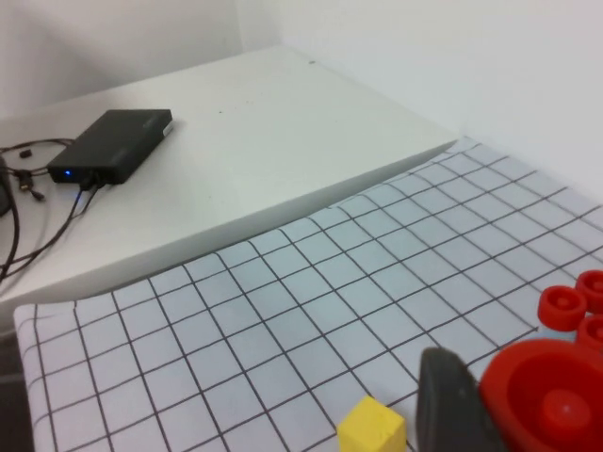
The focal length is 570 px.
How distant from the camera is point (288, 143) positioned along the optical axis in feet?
2.80

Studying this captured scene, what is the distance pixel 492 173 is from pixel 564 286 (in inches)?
13.69

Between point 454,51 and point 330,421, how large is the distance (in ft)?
1.70

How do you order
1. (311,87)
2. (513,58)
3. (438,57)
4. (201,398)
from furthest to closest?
(311,87), (438,57), (513,58), (201,398)

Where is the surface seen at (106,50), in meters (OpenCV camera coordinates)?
(-0.427, -0.420, 1.308)

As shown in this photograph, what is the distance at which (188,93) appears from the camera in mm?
1064

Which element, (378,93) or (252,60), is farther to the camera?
(252,60)

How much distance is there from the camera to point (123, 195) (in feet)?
2.54

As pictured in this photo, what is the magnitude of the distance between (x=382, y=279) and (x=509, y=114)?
0.29 metres

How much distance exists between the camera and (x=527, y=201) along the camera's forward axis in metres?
0.64

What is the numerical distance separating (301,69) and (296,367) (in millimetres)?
759

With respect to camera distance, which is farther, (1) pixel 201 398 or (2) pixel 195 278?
(2) pixel 195 278

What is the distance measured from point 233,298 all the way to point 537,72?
16.15 inches

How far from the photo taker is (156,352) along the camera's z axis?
51.3cm

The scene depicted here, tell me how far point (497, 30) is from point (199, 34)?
890mm

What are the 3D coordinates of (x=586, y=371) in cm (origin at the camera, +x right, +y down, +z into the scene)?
(5.7, 2.7, 11.1)

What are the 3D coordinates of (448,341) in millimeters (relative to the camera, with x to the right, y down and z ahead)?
(130, 91, 485)

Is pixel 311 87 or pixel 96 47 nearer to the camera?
pixel 311 87

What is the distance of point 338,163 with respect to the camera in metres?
0.79

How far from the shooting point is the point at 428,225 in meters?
0.62

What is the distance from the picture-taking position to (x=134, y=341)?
527mm

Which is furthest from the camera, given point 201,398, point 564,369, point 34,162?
point 34,162

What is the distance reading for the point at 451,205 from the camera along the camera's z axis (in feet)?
2.13
